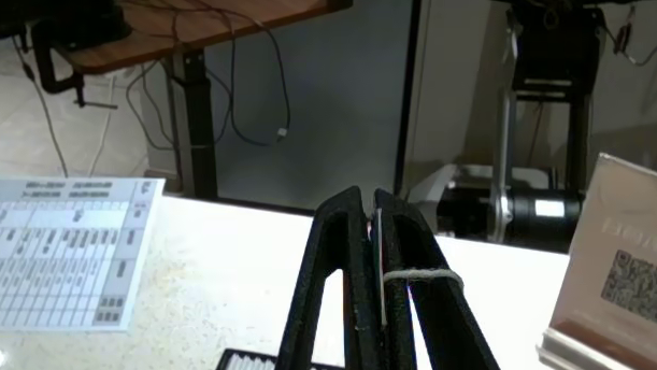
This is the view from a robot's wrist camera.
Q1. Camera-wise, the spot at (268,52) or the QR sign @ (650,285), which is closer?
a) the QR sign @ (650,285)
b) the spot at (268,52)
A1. a

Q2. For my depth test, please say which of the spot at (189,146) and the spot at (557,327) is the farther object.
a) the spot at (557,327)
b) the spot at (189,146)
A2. b

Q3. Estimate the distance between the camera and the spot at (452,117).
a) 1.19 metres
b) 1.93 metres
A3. b

